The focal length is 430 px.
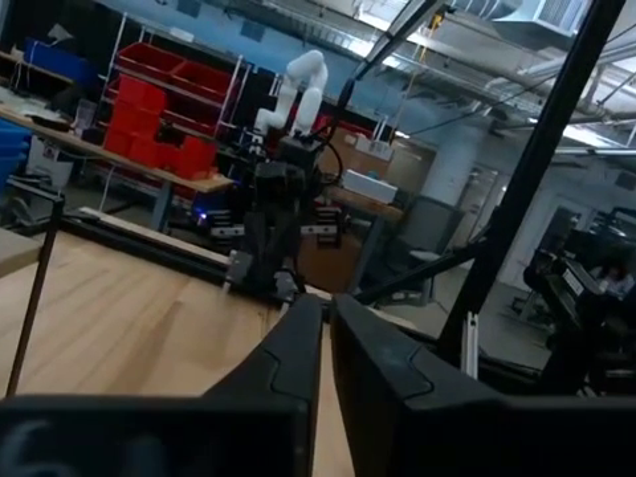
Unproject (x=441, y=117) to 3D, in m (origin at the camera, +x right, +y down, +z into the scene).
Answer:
(1.456, -1.434, 5.170)

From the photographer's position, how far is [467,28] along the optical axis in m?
4.67

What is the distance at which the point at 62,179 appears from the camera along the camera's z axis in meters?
3.47

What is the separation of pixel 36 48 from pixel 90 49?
0.53m

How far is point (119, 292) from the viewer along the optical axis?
56.4 cm

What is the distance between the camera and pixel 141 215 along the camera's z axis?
3347 millimetres

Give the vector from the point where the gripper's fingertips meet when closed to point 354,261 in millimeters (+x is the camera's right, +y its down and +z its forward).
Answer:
(209, 119, 2470)

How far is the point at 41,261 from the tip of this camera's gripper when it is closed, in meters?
0.25

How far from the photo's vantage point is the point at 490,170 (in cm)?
522.9

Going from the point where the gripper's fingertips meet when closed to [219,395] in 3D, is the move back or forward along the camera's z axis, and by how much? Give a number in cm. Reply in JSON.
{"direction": "back", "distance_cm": 5.3}

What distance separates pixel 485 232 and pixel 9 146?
0.70m

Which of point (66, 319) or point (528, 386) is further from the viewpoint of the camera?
point (528, 386)

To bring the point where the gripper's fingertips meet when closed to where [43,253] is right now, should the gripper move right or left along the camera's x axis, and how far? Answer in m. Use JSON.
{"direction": "left", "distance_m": 0.186}

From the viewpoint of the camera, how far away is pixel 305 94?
229.0 cm

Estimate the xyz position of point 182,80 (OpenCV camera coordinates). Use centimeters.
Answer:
(-152.9, -177.9, 473.1)

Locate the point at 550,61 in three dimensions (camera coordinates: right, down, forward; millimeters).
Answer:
(2488, -1899, 4739)

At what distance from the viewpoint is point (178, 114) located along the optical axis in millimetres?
4742

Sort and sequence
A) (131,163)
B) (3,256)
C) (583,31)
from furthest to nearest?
(131,163), (583,31), (3,256)

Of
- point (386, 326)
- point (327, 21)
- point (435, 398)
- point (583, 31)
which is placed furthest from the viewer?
point (327, 21)

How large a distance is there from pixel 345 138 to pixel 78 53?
137.73 inches

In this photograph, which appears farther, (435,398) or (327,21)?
(327,21)

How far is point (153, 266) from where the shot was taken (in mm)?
695

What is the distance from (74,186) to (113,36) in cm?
205.3

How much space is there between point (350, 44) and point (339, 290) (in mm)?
3521

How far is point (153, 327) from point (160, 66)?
4924 mm

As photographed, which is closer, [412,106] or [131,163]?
[131,163]

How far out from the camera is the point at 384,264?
9.937 feet
